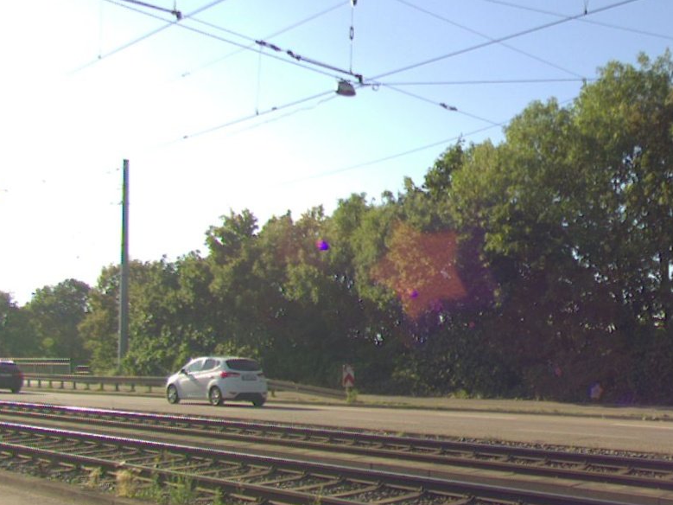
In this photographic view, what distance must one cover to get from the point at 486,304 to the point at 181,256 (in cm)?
2182

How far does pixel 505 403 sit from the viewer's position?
2917 cm

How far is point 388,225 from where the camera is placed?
112 feet

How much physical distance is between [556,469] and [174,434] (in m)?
8.32

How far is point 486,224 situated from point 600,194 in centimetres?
441

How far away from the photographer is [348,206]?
42.6 meters

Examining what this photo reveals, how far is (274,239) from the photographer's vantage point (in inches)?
1690

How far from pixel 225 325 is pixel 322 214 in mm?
9789

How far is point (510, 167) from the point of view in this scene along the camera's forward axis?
30001 millimetres

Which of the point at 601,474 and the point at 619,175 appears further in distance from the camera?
the point at 619,175

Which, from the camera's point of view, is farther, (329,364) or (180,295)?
(180,295)

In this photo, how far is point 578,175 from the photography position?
97.7ft

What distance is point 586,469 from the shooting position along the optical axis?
10487 mm

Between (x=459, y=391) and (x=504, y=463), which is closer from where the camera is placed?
(x=504, y=463)

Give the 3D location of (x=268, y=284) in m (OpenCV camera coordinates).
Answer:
(-3.04, 1.50, 41.31)

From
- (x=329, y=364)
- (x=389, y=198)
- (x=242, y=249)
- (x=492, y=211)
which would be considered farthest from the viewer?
(x=242, y=249)

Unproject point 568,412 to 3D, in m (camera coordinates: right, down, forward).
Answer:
(6.80, 4.56, 24.52)

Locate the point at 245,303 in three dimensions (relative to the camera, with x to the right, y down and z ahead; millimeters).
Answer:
(-4047, 2333, 41368)

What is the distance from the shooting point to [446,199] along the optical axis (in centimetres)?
4021

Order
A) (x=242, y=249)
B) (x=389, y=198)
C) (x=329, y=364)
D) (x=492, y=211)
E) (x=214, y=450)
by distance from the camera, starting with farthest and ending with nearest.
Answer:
1. (x=242, y=249)
2. (x=389, y=198)
3. (x=329, y=364)
4. (x=492, y=211)
5. (x=214, y=450)

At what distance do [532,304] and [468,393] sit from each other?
441 cm

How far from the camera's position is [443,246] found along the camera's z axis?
3244cm

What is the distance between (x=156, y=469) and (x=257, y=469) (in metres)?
1.47
